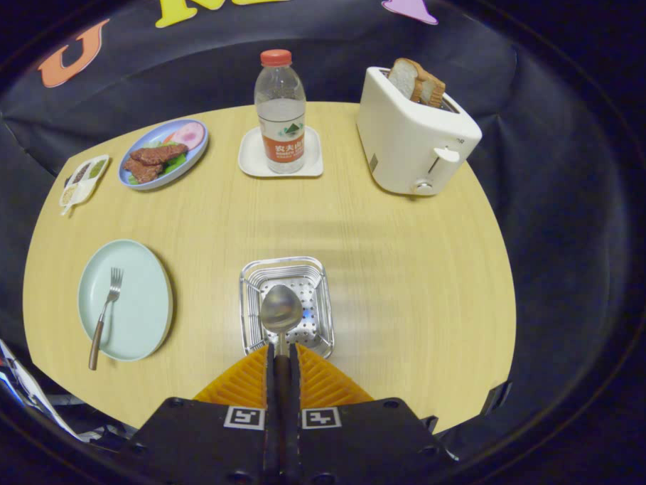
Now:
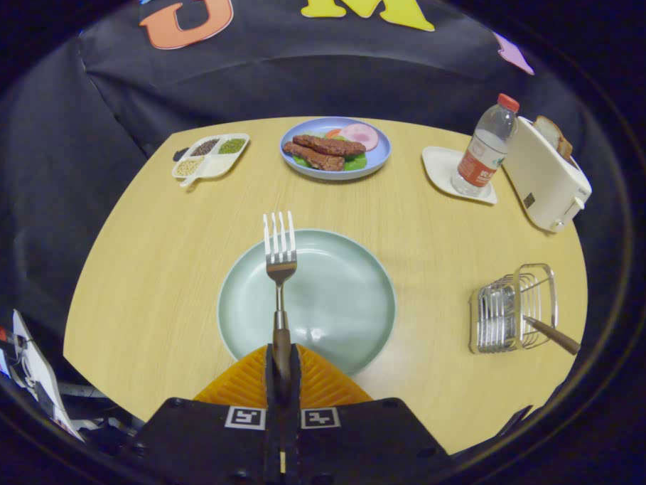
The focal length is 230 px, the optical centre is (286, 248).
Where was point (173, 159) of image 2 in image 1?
[63, 187]
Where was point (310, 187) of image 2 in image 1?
[138, 198]
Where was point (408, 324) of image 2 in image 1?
[199, 316]
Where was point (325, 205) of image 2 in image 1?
[142, 215]
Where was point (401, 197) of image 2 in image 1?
[205, 192]
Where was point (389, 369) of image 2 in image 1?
[192, 355]
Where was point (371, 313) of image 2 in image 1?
[164, 307]
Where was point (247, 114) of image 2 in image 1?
[121, 127]
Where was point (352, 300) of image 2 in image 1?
[152, 296]
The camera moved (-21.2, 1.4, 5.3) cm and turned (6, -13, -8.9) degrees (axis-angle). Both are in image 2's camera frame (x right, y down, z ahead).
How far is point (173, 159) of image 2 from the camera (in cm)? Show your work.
Match in image 1: (63, 187)
Lens distortion: too large to triangulate
Depth ≈ 48.3 cm
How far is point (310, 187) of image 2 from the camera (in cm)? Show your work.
Match in image 1: (138, 198)
Lens distortion: too large to triangulate
Depth ≈ 35.5 cm
